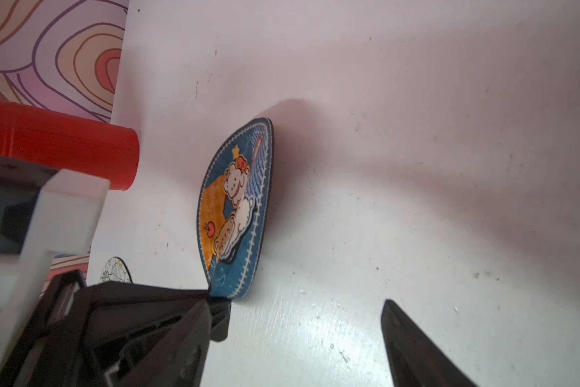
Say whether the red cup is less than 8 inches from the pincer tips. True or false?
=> False
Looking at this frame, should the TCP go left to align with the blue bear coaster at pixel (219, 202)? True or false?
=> True
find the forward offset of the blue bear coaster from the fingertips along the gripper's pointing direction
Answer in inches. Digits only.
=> 4.6
